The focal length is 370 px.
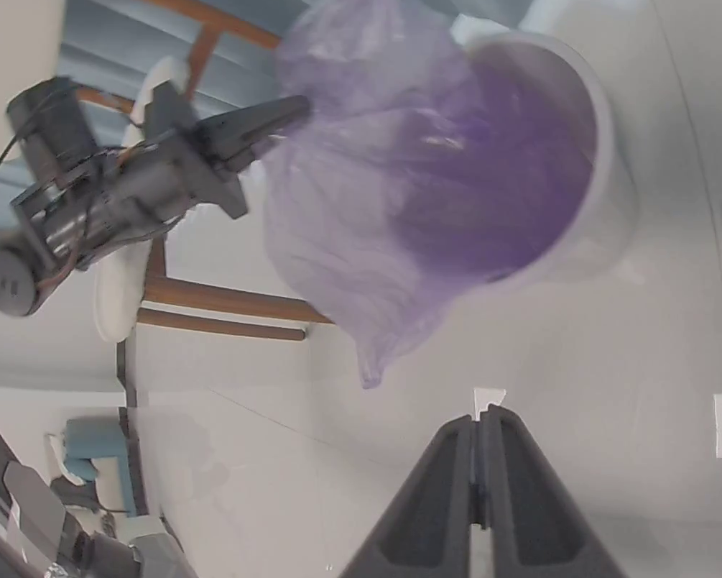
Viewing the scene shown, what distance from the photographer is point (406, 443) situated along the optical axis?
0.632 meters

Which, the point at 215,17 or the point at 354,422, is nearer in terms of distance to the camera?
the point at 215,17

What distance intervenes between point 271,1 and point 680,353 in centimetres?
74.7

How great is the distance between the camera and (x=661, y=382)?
1.043ft

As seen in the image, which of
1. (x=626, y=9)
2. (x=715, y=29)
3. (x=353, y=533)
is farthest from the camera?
(x=353, y=533)

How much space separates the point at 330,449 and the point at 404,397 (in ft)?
0.873

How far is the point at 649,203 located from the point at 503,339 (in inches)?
10.57

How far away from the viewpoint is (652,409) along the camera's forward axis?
0.324m

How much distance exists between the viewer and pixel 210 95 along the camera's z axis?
74.2 centimetres

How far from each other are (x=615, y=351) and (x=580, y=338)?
4.8 cm

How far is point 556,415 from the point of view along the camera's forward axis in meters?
0.421

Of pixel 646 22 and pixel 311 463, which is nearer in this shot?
pixel 646 22

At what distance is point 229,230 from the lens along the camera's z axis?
120.0 centimetres

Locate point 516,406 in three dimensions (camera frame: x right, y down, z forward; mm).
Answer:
(203, 167, 471)

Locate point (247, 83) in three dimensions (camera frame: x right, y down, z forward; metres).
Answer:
(-0.258, -0.407, 0.716)

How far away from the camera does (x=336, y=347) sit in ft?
2.668

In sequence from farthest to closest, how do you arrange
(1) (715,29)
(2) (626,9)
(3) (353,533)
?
(3) (353,533) → (2) (626,9) → (1) (715,29)

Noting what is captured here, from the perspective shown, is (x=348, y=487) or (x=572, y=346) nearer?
(x=572, y=346)

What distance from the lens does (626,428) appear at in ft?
1.139

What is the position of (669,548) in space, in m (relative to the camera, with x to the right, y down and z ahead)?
(0.322, 0.329, 0.291)

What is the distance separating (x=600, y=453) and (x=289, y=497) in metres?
0.796

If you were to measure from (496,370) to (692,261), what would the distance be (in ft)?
0.981

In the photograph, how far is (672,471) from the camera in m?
0.300
